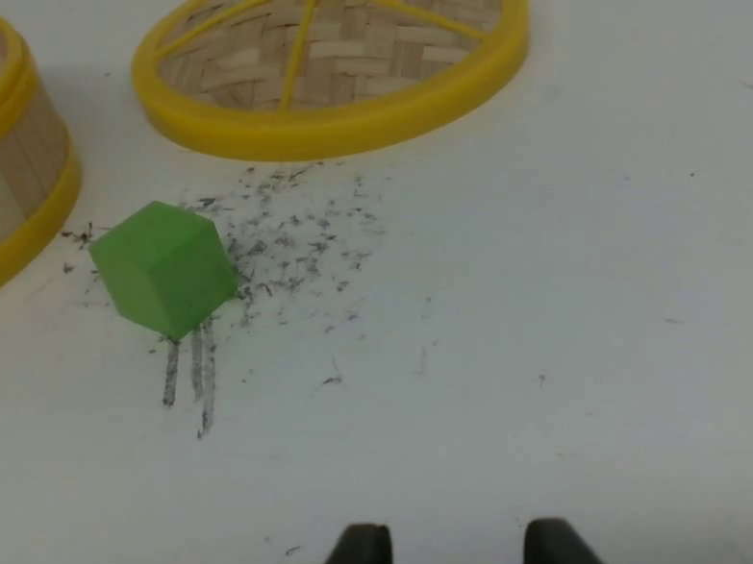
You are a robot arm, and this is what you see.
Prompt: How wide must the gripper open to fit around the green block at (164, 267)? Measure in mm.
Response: 49

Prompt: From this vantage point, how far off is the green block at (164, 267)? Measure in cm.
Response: 31.7

